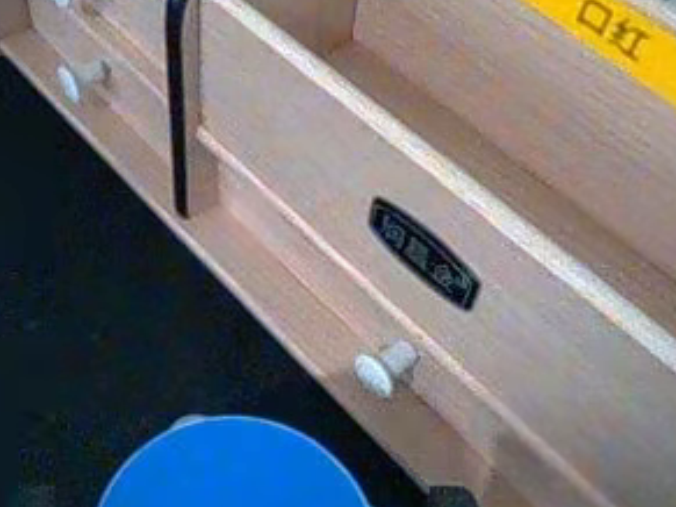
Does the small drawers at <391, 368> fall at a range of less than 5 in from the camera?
Nope.
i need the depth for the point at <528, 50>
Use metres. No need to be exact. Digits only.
0.23
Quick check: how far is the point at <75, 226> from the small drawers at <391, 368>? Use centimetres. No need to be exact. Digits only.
11
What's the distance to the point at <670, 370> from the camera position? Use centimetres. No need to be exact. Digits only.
16
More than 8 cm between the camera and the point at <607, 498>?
Yep.
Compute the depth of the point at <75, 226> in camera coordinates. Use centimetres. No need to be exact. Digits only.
28
